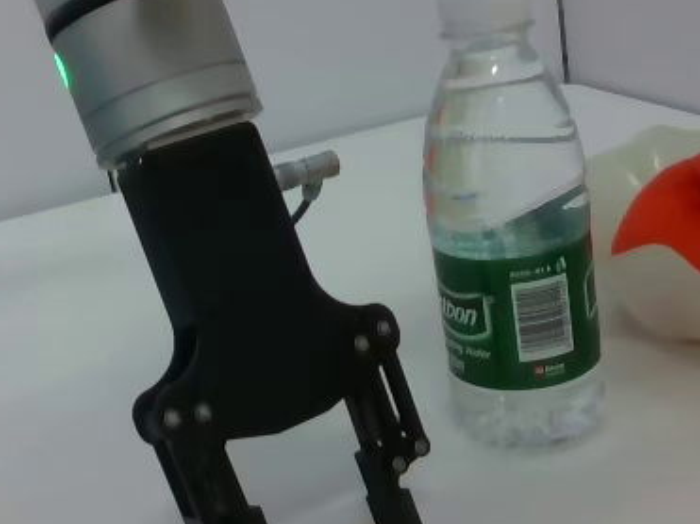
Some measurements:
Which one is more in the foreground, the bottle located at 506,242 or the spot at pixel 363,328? Looks like the spot at pixel 363,328.
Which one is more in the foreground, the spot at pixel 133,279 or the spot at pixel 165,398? Looks like the spot at pixel 165,398.
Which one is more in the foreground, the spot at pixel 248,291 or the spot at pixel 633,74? Looks like the spot at pixel 248,291.
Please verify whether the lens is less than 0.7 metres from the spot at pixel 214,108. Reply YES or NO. YES.
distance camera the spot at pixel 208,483 Close to 0.331 metres.
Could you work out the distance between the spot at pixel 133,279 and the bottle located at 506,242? About 0.346 metres apart.
